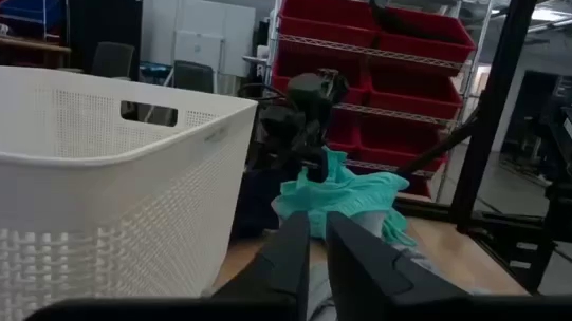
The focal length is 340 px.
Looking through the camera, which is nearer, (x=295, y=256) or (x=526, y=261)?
(x=295, y=256)

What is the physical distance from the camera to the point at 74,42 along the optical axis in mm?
2972

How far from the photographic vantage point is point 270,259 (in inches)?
2.85

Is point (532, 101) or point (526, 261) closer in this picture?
point (526, 261)

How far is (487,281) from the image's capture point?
1.668ft

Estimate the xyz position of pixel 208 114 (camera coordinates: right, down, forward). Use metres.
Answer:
(-0.103, -0.061, 0.458)

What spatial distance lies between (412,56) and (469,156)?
1.013 meters

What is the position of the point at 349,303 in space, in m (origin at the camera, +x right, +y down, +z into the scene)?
(0.016, 0.035, 0.083)

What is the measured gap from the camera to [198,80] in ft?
10.317

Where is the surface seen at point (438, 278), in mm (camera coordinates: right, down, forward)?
(29, 22, 64)

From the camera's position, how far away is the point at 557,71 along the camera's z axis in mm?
3968

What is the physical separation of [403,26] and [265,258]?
1755mm

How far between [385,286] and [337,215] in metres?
0.040

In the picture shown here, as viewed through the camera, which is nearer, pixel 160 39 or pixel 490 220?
pixel 490 220

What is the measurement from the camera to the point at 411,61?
1.602 metres

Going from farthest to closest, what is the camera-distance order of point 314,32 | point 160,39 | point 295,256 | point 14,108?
point 160,39, point 314,32, point 14,108, point 295,256

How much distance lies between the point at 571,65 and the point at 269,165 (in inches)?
191.32

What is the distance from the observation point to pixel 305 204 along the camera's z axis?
1.846 ft

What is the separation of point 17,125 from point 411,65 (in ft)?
5.140

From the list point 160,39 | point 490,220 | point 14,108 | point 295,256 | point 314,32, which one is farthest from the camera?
point 160,39

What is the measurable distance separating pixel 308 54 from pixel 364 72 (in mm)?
271

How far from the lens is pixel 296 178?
1.960ft

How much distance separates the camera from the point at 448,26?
1.647m
